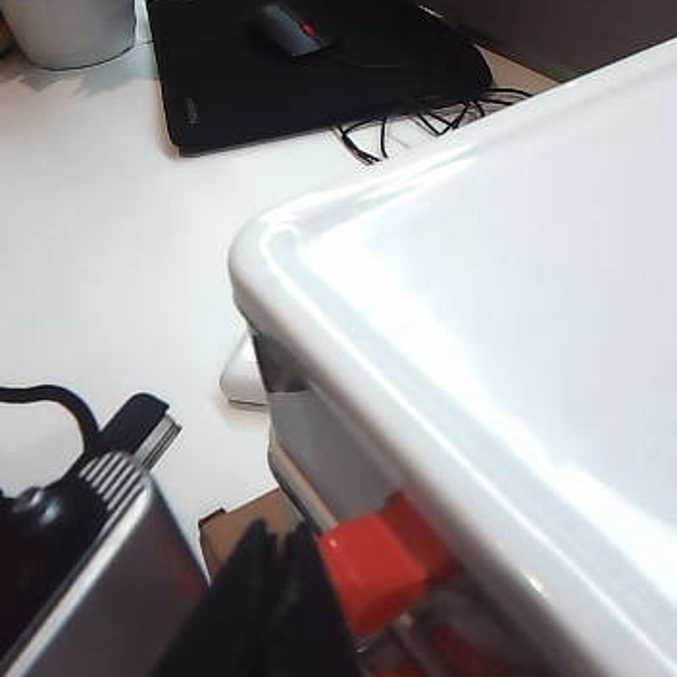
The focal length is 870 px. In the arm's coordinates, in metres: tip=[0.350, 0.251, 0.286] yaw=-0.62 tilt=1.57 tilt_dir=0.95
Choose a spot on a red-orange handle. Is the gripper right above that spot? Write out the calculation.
Red-orange handle: at (383, 568)
Spot straight below the gripper: (295, 648)
Error right in the picture ~ 0.010 m
Error up in the picture ~ 0.026 m
Picture right, in the arm's axes = (cos(yaw), sin(yaw)) = (cos(-0.62), sin(-0.62)) = (0.814, -0.581)
Picture up, in the arm's axes = (-sin(yaw), cos(yaw)) = (0.581, 0.814)
Move = error right * picture right + error up * picture up = 0.010 * (0.814, -0.581) + 0.026 * (0.581, 0.814) = (0.023, 0.015) m
Target = tip + move = (0.350, 0.251) + (0.023, 0.015) = (0.373, 0.266) m
Distance to move = sqrt(0.023**2 + 0.015**2) = 0.027 m
Lined up (within 0.02 m)? 0.027 >= 0.02, so no
